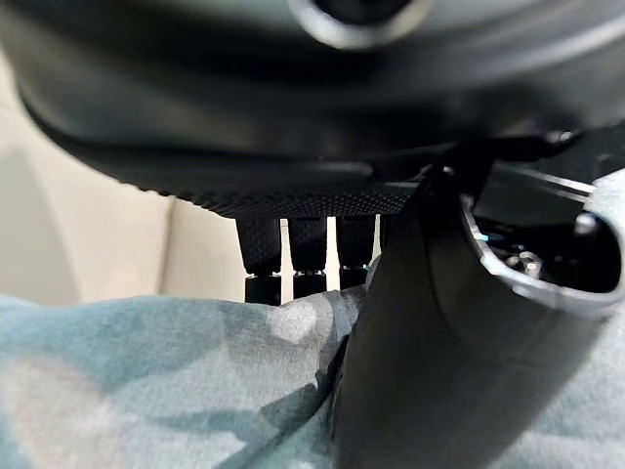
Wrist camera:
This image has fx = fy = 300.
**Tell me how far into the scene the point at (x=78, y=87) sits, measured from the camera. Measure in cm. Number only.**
5.3

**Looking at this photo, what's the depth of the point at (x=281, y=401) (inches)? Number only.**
3.7

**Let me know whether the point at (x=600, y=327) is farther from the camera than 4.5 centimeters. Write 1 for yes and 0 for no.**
1

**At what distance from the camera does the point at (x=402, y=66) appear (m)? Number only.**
0.049

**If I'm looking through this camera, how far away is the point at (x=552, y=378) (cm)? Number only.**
6.9

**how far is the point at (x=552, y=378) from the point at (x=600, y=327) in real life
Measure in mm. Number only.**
16

